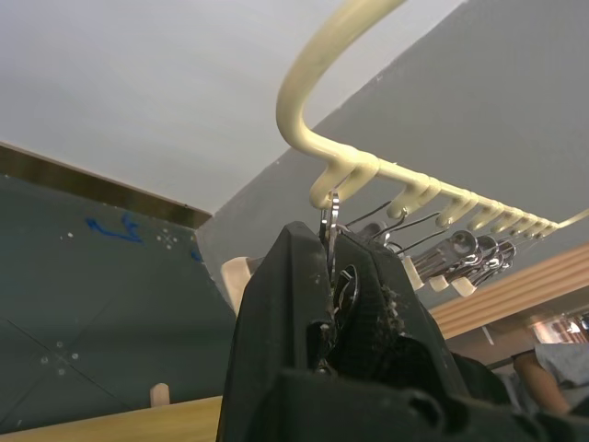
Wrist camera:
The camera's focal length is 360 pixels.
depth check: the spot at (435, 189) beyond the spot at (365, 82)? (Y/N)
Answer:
N
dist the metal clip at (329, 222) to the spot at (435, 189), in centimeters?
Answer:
5.2
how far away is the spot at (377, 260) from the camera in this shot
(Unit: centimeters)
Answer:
7.4
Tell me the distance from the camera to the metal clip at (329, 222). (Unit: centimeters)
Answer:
9.1
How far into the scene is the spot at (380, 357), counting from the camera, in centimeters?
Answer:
6.2
